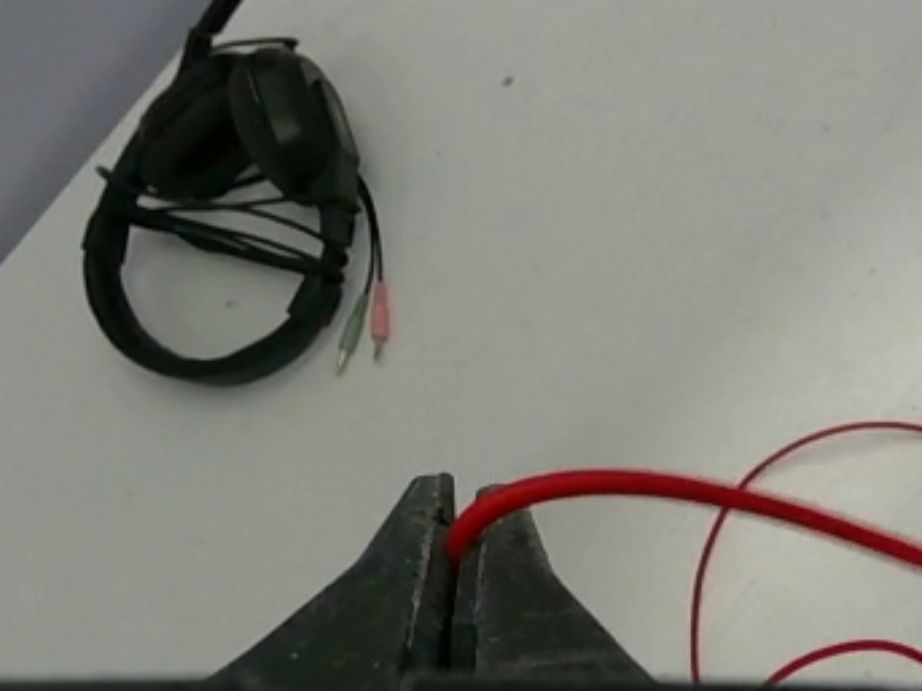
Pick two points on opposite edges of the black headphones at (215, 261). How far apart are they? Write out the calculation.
Real size ≈ 18.8 cm
Edge pixels: (149, 368), (329, 82)
Size in the image = √((329 − 149)² + (368 − 82)²) = 338 px
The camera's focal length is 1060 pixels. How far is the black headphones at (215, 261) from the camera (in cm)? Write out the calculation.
Distance from the camera = focal length × real size ÷ size in the image = 1060 × 18.8 ÷ 338 = 59.0 cm
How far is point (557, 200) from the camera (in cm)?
57.2
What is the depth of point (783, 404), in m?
0.500
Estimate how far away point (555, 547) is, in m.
0.519
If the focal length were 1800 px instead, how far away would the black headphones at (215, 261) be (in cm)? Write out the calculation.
Distance from the camera = focal length × real size ÷ size in the image = 1800 × 18.8 ÷ 338 = 100.1 cm
